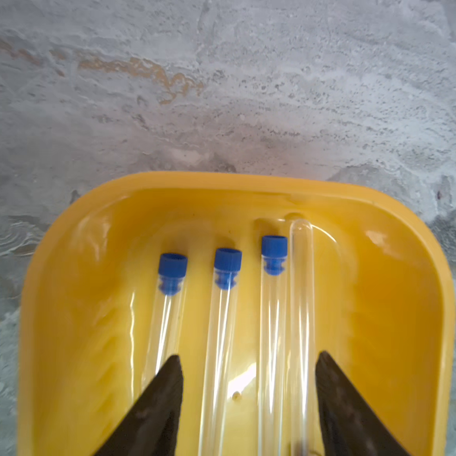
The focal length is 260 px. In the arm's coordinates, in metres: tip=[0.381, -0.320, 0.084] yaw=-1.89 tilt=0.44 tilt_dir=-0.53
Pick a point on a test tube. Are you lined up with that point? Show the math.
Test tube: pixel (228, 260)
Where the gripper would land: (239, 301)
Gap right in the image ≈ -0.008 m
Gap up in the image ≈ 0.026 m
Image right, in the arm's axes = (cos(yaw), sin(yaw)) = (cos(-1.89), sin(-1.89)) = (-0.314, -0.949)
Image up, in the arm's axes = (-sin(yaw), cos(yaw)) = (0.949, -0.314)
Move = gap right · image right + gap up · image up = -0.008 · (-0.314, -0.949) + 0.026 · (0.949, -0.314) = (0.027, -0.001) m
Target = tip + move = (0.381, -0.320) + (0.027, -0.001) = (0.408, -0.321) m
Distance to move = √(0.027² + (-0.001)²) = 0.027 m
Lined up (within 0.02 m)? 0.027 ≥ 0.02, so no
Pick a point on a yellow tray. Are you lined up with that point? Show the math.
Yellow tray: pixel (384, 290)
Where the gripper would land: (239, 301)
Gap right in the image ≈ 0.074 m
Gap up in the image ≈ 0.013 m
Image right, in the arm's axes = (cos(yaw), sin(yaw)) = (cos(-1.89), sin(-1.89)) = (-0.314, -0.949)
Image up, in the arm's axes = (-sin(yaw), cos(yaw)) = (0.949, -0.314)
Move = gap right · image right + gap up · image up = 0.074 · (-0.314, -0.949) + 0.013 · (0.949, -0.314) = (-0.011, -0.074) m
Target = tip + move = (0.381, -0.320) + (-0.011, -0.074) = (0.370, -0.394) m
Distance to move = √((-0.011)² + (-0.074)²) = 0.075 m
Lined up (within 0.02 m)? 0.075 ≥ 0.02, so no
